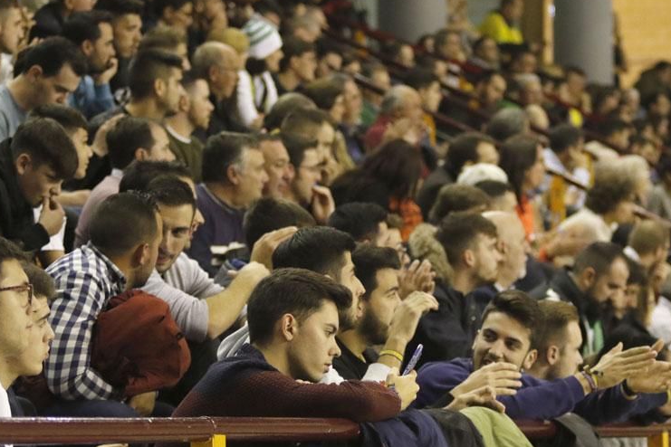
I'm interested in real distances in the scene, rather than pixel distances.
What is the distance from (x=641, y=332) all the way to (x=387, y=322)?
3.51 metres

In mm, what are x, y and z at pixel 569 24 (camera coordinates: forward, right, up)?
(31899, 2243, 1909)

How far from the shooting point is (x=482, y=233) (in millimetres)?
11595

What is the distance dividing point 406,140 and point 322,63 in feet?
21.1

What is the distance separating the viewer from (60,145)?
10.6 m

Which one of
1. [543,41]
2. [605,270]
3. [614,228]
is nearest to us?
[605,270]

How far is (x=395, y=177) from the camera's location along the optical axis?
45.7 feet

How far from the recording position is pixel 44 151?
10557 mm

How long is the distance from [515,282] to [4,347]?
23.6 feet

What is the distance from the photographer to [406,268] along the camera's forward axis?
11195 millimetres

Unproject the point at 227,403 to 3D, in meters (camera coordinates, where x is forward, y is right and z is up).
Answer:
(7.59, -0.25, -0.41)

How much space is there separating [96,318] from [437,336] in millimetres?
2029

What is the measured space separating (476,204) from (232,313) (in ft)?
11.4

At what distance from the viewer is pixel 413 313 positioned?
30.5 ft

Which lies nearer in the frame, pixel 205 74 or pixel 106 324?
pixel 106 324

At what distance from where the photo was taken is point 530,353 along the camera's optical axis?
10.1m

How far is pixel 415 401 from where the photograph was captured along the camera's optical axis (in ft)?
31.0

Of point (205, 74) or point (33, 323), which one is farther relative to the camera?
point (205, 74)

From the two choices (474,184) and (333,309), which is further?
(474,184)

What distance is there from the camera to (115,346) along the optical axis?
9.00 metres

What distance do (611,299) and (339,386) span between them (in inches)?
229

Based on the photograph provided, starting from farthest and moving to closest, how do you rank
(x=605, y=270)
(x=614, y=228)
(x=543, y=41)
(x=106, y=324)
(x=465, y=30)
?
(x=543, y=41) → (x=465, y=30) → (x=614, y=228) → (x=605, y=270) → (x=106, y=324)

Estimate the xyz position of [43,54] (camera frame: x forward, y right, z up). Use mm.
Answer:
(12585, -1103, 637)
